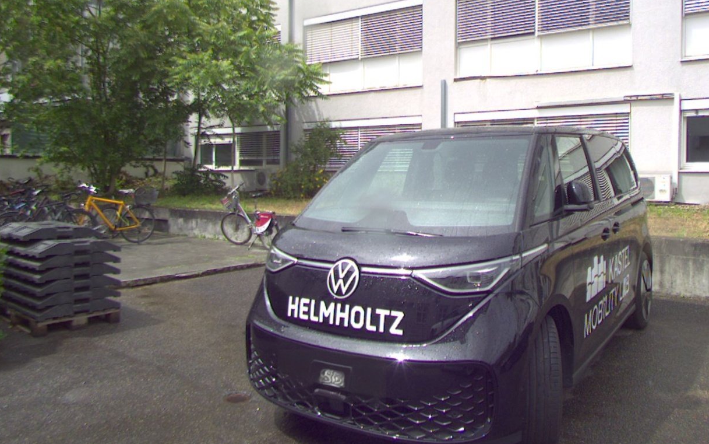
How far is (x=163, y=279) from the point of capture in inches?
324

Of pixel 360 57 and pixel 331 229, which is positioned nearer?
pixel 331 229

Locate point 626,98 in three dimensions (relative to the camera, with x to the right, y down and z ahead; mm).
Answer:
(5880, -2548, 12085)

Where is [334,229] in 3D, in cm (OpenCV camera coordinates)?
(-12, 4, 369)

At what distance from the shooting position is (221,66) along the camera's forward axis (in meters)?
12.9

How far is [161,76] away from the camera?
14300 millimetres

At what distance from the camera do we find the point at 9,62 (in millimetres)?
12703

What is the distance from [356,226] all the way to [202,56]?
10.2 m

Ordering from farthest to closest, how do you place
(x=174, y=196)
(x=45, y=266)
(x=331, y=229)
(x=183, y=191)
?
(x=183, y=191) > (x=174, y=196) > (x=45, y=266) > (x=331, y=229)

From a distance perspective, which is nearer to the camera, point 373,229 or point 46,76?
point 373,229

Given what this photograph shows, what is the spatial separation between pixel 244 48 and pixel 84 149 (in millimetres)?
4906

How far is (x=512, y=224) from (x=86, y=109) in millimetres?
13691

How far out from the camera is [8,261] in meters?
6.12

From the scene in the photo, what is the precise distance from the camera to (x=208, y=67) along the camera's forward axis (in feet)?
43.0

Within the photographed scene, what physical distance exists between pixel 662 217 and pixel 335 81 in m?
10.5

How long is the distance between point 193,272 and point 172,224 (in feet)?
15.4

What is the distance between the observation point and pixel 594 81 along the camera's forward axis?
491 inches

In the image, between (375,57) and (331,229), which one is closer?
(331,229)

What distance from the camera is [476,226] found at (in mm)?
3089

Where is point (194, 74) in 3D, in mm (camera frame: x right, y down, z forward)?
(-3415, -3033, 12381)

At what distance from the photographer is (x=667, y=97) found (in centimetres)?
1160

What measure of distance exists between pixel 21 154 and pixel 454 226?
15022mm

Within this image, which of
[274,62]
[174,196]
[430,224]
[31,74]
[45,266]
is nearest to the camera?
[430,224]
